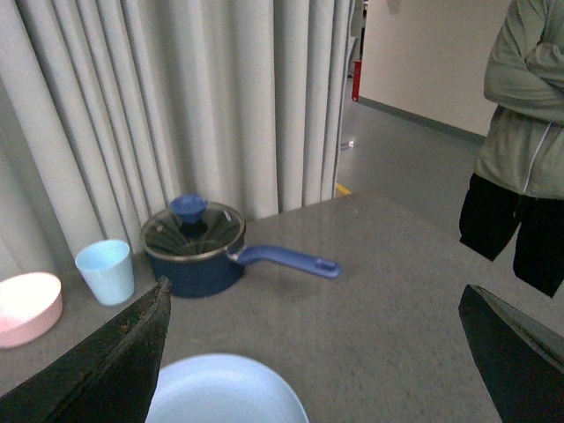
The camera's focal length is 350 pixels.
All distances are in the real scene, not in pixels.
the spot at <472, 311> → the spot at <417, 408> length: 379 millimeters
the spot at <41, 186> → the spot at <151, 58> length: 269 millimeters
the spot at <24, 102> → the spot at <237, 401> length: 472 millimeters
